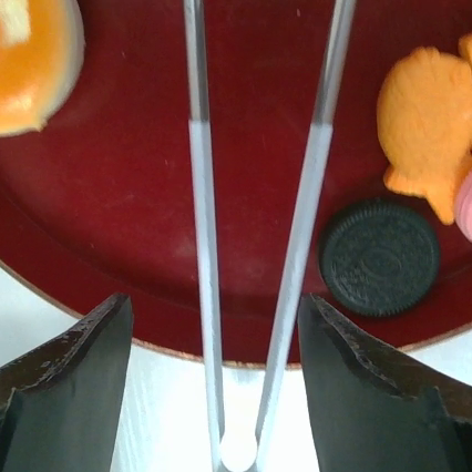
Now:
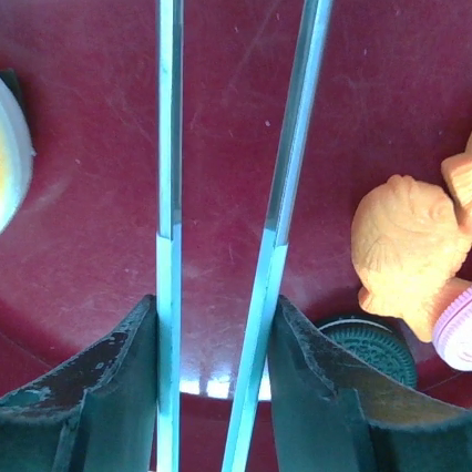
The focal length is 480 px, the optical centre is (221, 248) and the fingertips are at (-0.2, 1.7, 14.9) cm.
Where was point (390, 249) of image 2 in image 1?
[414, 117]
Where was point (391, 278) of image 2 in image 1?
[415, 149]
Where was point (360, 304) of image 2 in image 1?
[386, 184]
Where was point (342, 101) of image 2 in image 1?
out of view
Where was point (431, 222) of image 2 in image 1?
[451, 85]
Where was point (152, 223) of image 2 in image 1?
[190, 114]
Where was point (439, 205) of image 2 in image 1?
[458, 68]
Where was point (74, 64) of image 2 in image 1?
out of view
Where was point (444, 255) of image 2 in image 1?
[464, 122]
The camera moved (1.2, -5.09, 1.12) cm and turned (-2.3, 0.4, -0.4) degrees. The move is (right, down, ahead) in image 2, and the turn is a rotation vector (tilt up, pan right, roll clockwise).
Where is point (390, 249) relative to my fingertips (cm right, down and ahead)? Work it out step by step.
In image 1: (414, 117)
Lens distortion: small
Without the rotation = (414, 117) rotated by (2.3, -0.4, 0.4) degrees = (413, 98)
Parallax in y = 98 - 249 = -151 px
Pixels from centre = 98 - 248 = -150 px
Depth = (focal length * move down - pixels from centre * move ahead) / parallax = (480 * (-5.09) - (-150) * 1.12) / (-151) = (-2443.2 - (-168)) / (-151) = -2275.2 / (-151) = 15.1 cm
Right of the camera = (x - centre x) * depth / focal length = (390 - 221) * 15.1 / 480 = 5.3 cm
Down from the camera = (y - centre y) * depth / focal length = (249 - 248) * 15.1 / 480 = 0.0 cm
From the fingertips = (right, down, depth) - fingertips = (5.3, 0.0, 15.1) - (-0.2, 1.7, 14.9) = (5.5, -1.7, 0.2) cm
If I closed now, would that point be between the fingertips? no
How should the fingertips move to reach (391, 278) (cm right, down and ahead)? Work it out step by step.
In image 1: (415, 149)
Lens distortion: small
Without the rotation = (415, 149) rotated by (2.3, -0.4, 0.4) degrees = (414, 130)
Parallax in y = 130 - 278 = -148 px
Pixels from centre = 130 - 248 = -118 px
Depth = (focal length * move down - pixels from centre * move ahead) / parallax = (480 * (-5.09) - (-118) * 1.12) / (-148) = (-2443.2 - (-132.16)) / (-148) = -2311.04 / (-148) = 15.6 cm
Right of the camera = (x - centre x) * depth / focal length = (391 - 221) * 15.6 / 480 = 5.5 cm
Down from the camera = (y - centre y) * depth / focal length = (278 - 248) * 15.6 / 480 = 1.0 cm
From the fingertips = (right, down, depth) - fingertips = (5.5, 1.0, 15.6) - (-0.2, 1.7, 14.9) = (5.7, -0.7, 0.7) cm
If I closed now, would that point be between the fingertips? no
